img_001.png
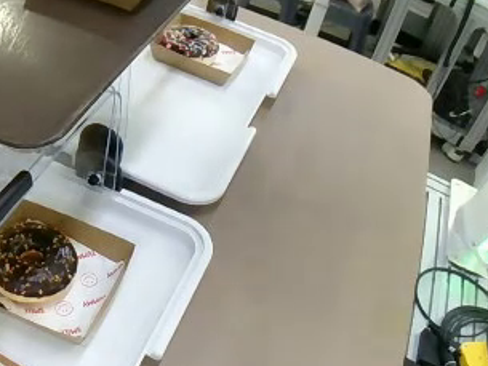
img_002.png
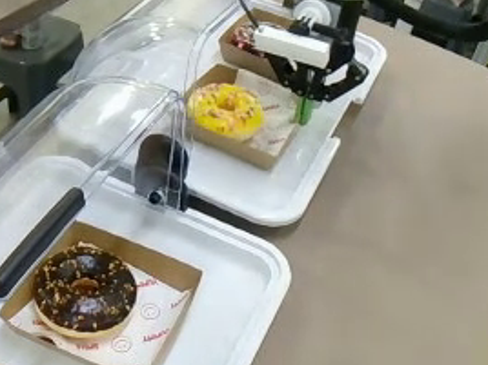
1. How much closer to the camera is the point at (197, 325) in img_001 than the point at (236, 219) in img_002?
0.115 metres.
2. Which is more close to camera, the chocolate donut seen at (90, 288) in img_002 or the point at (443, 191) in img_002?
The chocolate donut seen at (90, 288) in img_002.
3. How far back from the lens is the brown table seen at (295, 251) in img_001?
0.702 metres.
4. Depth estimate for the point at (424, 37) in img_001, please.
2.949 metres.
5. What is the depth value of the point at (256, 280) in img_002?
0.637 metres.
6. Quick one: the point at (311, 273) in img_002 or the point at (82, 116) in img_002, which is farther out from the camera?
The point at (311, 273) in img_002.
